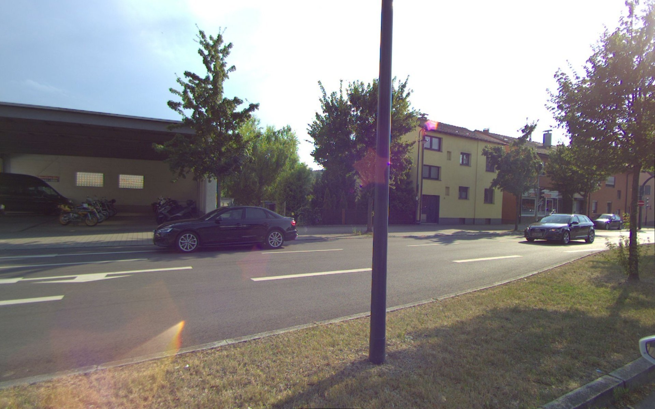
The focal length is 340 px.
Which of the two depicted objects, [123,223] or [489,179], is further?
[489,179]

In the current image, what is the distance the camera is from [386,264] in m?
8.35

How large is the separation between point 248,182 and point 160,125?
35.2 feet

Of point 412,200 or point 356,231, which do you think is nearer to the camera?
point 356,231

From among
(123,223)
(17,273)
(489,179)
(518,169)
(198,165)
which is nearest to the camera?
(17,273)

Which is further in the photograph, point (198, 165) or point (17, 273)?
point (198, 165)

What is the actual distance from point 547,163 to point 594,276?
27.6 m

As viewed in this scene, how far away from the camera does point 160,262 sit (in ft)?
26.7

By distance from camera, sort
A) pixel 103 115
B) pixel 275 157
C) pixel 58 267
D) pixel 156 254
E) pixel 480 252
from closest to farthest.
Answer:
pixel 58 267 → pixel 156 254 → pixel 480 252 → pixel 103 115 → pixel 275 157

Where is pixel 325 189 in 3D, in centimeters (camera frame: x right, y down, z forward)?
(-29, -111, 2220)

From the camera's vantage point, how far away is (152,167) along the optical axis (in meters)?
33.1

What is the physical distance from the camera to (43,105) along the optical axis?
45.6 feet

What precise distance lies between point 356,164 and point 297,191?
8466mm

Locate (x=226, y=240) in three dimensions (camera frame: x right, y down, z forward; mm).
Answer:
(-3314, 1029, 10753)

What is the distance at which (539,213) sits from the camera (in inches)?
1376

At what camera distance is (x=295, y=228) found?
1226 centimetres

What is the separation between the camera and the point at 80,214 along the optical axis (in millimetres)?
16727

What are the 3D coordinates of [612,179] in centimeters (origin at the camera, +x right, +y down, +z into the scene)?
(3549, -336, 4221)

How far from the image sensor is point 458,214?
92.5 feet

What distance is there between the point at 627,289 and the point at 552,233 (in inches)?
456

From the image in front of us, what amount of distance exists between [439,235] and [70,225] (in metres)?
18.0

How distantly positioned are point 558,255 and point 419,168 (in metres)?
15.5

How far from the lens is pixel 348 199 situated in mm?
28042
